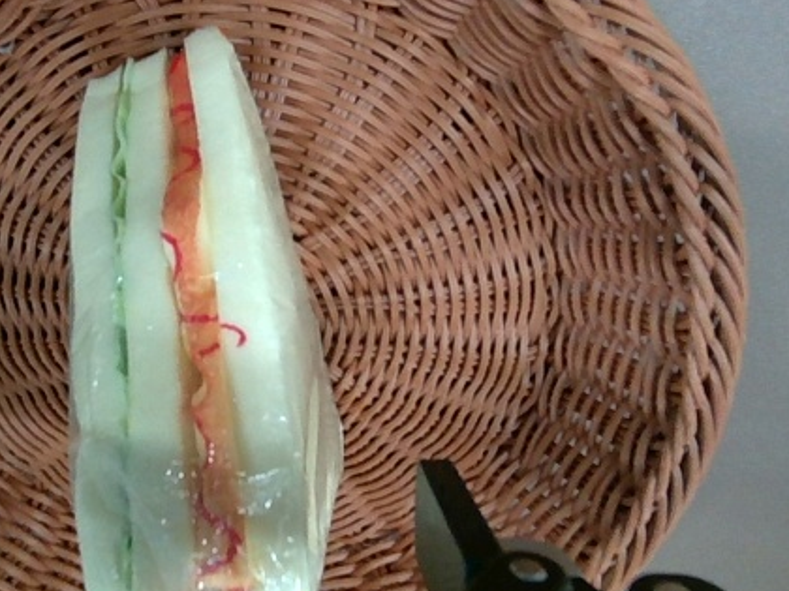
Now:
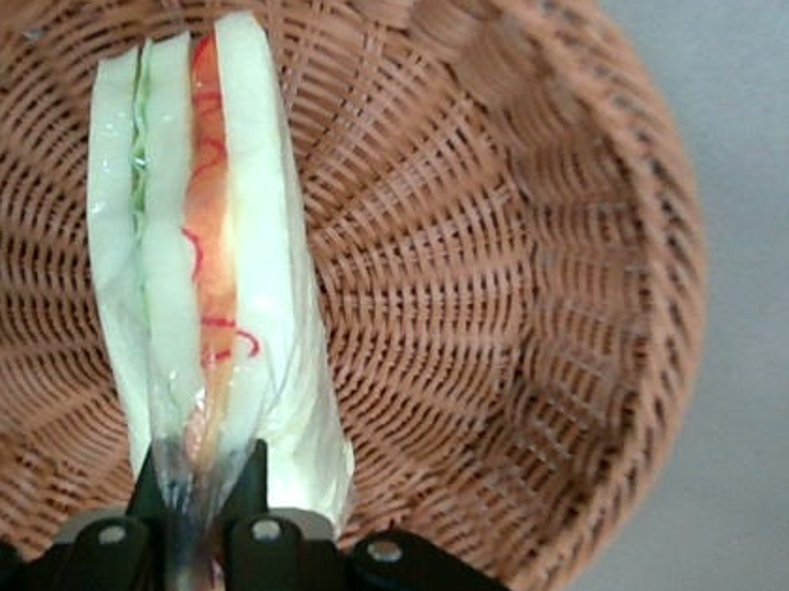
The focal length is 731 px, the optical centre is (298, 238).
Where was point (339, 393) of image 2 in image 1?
[359, 401]
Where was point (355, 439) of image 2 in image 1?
[382, 450]
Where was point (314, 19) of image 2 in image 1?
[300, 5]
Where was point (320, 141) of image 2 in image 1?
[317, 134]
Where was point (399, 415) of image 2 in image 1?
[426, 420]
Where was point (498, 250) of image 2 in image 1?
[516, 235]
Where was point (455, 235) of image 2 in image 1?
[469, 222]
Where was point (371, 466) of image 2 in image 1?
[400, 477]
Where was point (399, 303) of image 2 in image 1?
[416, 299]
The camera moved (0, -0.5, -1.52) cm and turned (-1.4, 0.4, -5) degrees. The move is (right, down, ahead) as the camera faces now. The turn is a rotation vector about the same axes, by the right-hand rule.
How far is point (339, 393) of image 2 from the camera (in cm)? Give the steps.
In image 1: (359, 401)
Lens distortion: small
Without the rotation = (359, 401) rotated by (1.4, -0.4, 5) degrees = (340, 387)
Parallax in y = 387 - 393 = -6 px, too small to triangulate
Estimated depth ≈ 27.2 cm
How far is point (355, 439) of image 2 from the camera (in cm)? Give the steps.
In image 1: (382, 450)
Lens distortion: small
Without the rotation = (382, 450) rotated by (1.4, -0.4, 5) degrees = (358, 437)
Parallax in x = 358 - 355 = 3 px, too small to triangulate
Estimated depth ≈ 28.4 cm
